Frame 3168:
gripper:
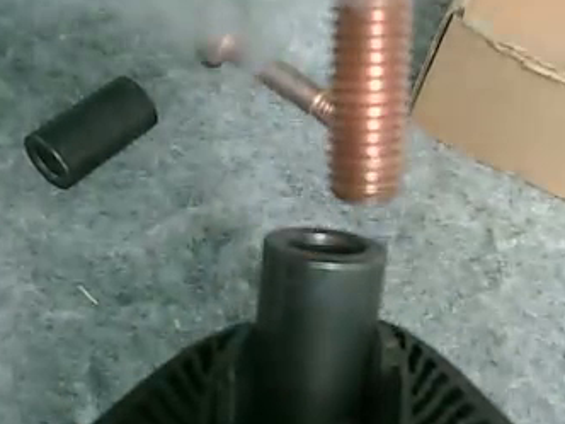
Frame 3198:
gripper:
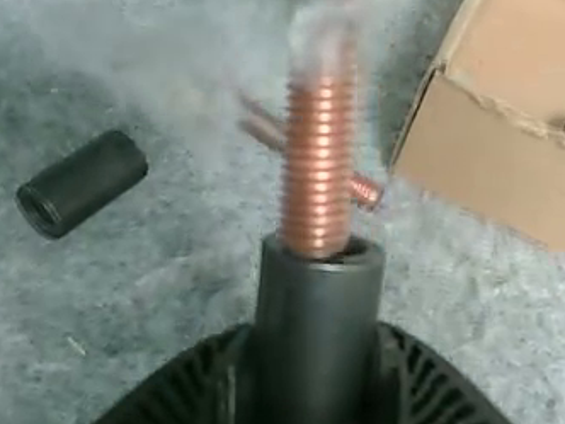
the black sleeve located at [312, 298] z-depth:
11.2 centimetres.
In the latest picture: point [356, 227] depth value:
24.3 centimetres.
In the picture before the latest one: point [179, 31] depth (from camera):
26.1 centimetres.
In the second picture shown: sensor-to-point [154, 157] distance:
24.7 centimetres.
